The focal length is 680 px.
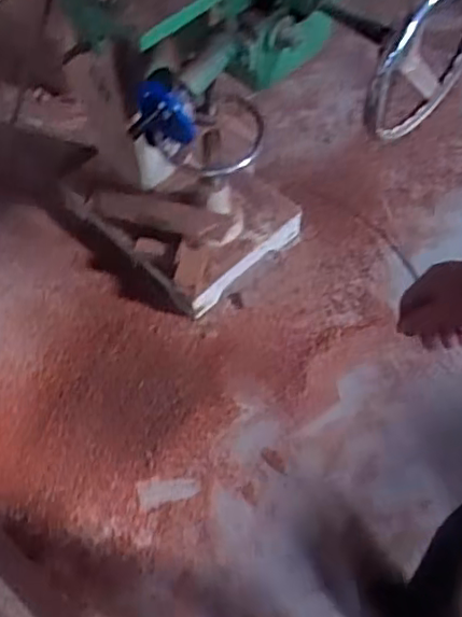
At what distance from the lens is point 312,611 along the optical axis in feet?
4.14

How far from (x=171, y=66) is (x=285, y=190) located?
19.59 inches

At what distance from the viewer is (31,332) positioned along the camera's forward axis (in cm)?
160.5

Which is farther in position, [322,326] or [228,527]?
[322,326]

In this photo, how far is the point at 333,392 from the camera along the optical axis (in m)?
1.52

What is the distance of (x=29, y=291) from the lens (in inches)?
65.10

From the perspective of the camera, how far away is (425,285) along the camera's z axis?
0.67m

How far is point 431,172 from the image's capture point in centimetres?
179.0

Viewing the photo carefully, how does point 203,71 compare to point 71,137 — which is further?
point 71,137

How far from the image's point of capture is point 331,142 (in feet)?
6.15

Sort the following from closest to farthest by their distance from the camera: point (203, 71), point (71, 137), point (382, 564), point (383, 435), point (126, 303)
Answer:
point (203, 71)
point (382, 564)
point (383, 435)
point (126, 303)
point (71, 137)

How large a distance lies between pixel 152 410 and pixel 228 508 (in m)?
0.27

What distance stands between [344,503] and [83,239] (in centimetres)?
91.8

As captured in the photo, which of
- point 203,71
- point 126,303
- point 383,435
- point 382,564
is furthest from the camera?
point 126,303

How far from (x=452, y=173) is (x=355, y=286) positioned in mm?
419

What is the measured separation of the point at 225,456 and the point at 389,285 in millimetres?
568

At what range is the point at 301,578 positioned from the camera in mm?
1301

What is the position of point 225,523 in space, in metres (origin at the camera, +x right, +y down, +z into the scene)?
(-0.011, 0.440, 1.367)

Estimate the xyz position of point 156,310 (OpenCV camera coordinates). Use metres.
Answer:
(-0.180, 0.006, 1.635)

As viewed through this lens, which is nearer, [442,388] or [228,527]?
[228,527]

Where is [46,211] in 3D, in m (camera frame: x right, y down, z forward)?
(-0.489, -0.255, 1.797)

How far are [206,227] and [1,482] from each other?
718 millimetres

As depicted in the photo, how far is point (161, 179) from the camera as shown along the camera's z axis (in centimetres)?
164.9
